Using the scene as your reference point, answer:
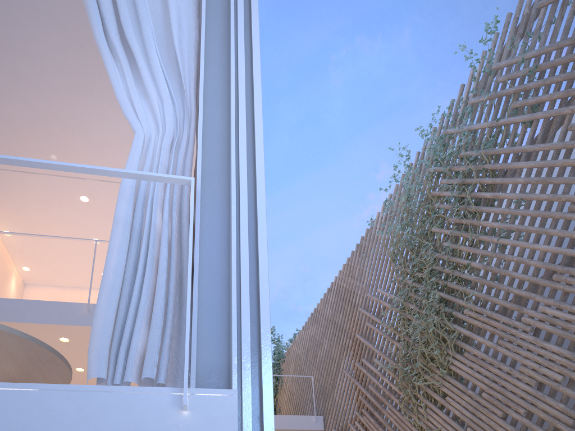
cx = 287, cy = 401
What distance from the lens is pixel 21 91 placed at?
2658 mm

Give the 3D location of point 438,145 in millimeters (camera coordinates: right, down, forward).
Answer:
(1078, -1828, 3303)

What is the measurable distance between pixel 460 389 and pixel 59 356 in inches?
95.4

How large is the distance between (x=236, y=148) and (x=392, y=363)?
276 centimetres

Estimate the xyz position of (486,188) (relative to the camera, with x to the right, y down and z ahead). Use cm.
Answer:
(123, -131, 286)

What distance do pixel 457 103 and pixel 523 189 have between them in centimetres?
109

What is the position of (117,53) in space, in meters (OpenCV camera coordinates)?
(-0.48, -0.98, 1.30)

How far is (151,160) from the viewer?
1.21 meters

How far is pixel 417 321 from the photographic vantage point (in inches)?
129

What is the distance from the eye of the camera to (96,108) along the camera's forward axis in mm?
2773

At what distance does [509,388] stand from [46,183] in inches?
132

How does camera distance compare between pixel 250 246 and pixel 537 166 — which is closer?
pixel 250 246

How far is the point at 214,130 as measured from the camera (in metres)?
1.22

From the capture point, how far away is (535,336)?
243cm

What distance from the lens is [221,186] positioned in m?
1.15

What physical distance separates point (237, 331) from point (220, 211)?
37cm

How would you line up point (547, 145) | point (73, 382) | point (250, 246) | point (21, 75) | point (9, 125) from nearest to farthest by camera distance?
point (250, 246) → point (547, 145) → point (21, 75) → point (9, 125) → point (73, 382)

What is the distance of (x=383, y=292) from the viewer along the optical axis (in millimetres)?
3915

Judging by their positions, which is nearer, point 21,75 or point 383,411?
point 21,75

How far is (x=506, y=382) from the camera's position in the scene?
8.27ft

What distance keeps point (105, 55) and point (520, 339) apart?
7.17 ft

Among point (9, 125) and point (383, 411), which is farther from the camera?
point (383, 411)

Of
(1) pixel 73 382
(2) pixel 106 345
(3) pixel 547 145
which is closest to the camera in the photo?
(2) pixel 106 345
